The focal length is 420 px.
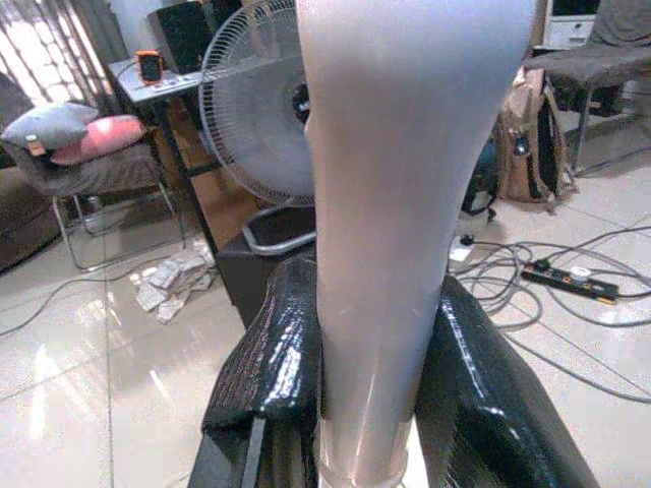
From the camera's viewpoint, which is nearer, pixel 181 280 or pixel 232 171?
pixel 232 171

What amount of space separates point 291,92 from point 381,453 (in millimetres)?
853

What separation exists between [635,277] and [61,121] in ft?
6.023

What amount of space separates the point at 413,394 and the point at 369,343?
0.072 ft

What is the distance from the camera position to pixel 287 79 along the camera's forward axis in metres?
0.851

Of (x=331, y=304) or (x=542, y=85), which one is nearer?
(x=331, y=304)

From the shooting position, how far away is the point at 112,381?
44.49 inches

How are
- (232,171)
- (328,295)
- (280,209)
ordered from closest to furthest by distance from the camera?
1. (328,295)
2. (232,171)
3. (280,209)

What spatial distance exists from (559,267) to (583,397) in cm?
42.6

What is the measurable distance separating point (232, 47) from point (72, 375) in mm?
1002

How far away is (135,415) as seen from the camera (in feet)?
3.368

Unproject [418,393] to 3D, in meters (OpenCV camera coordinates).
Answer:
(0.018, 0.030, 0.083)

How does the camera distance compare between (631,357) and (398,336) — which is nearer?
(398,336)

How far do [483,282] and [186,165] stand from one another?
89.9 cm

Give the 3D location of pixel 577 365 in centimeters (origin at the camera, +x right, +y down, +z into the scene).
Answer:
(55.7, 27.3, 92.9)

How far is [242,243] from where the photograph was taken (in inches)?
40.53

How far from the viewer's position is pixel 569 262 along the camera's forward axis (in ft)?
3.924

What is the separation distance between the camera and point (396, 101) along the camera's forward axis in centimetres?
6.3

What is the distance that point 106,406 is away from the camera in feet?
3.500

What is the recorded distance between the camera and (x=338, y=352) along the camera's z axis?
0.229 ft

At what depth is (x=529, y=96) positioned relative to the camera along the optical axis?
4.336ft

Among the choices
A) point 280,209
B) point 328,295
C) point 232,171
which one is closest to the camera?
point 328,295

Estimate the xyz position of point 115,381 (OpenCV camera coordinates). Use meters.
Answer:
(-0.582, 0.376, 1.128)
